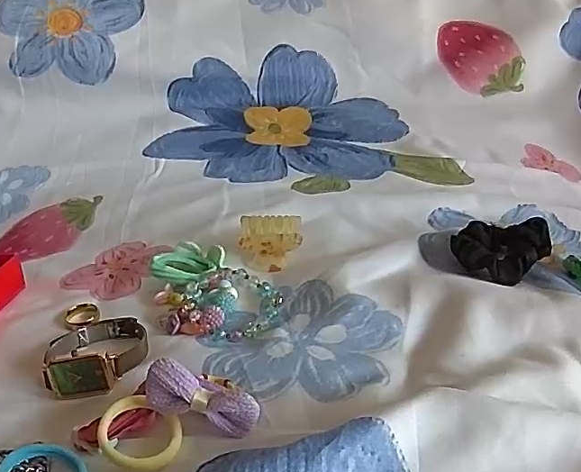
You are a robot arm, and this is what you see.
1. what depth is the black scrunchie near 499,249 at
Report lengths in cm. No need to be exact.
36 centimetres
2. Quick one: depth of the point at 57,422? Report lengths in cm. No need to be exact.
23 centimetres
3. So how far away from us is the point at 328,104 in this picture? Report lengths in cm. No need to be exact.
67 centimetres
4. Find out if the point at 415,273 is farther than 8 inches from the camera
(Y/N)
Y
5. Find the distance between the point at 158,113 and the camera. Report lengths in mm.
655 millimetres
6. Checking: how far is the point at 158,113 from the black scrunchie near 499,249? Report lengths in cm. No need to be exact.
44 centimetres
